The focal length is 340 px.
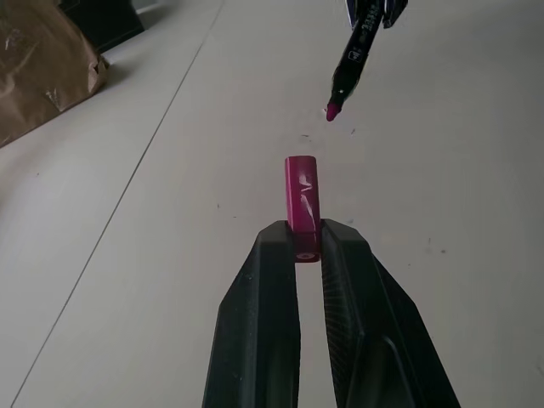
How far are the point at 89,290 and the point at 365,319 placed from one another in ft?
0.679

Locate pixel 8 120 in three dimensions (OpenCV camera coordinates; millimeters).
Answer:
(-315, -103, 394)

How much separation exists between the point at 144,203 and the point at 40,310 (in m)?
0.096

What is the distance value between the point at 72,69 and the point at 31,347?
340 millimetres

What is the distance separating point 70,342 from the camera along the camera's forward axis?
7.58 inches

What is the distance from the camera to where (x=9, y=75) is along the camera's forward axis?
1.257ft

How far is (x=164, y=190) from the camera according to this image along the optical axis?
9.94 inches

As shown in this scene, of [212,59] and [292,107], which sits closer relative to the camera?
[292,107]

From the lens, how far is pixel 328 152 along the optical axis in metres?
0.223

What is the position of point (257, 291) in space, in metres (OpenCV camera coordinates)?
(-0.003, 0.017, 0.066)

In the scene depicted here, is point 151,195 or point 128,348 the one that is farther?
point 151,195

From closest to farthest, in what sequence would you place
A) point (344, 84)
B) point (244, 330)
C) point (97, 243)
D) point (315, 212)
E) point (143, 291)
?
1. point (244, 330)
2. point (315, 212)
3. point (344, 84)
4. point (143, 291)
5. point (97, 243)

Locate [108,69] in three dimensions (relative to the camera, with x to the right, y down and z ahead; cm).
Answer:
(-22.9, -19.2, 46.1)

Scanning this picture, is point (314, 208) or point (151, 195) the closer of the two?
point (314, 208)

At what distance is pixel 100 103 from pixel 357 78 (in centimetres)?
35.1

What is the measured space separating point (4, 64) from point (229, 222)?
372mm

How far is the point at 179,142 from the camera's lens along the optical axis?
0.942ft

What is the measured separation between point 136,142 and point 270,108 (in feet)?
0.433

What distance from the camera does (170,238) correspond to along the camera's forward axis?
219 millimetres

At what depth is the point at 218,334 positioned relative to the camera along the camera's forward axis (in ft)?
0.211

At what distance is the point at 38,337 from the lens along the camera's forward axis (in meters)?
0.203

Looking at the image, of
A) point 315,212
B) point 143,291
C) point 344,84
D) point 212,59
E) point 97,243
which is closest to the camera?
point 315,212

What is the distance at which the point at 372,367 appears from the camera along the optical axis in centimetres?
6.1
